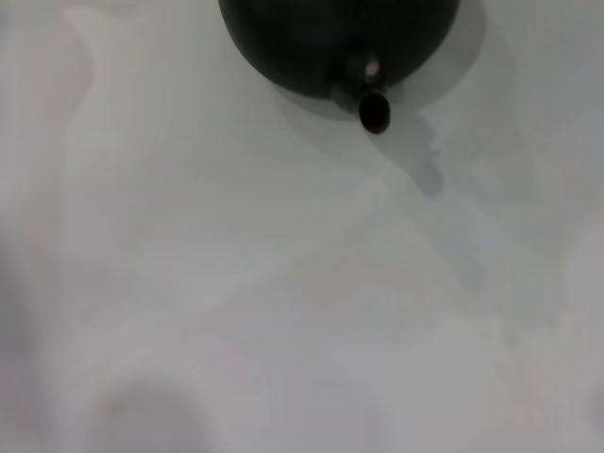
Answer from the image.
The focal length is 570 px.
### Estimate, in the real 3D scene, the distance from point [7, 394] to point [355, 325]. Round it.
~19 centimetres

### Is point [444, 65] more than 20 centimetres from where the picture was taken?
Yep

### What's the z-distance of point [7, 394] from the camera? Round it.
~30 centimetres

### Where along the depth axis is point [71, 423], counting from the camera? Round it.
~30 centimetres

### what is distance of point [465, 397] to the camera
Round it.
~28 centimetres

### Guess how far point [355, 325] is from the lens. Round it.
~30 centimetres

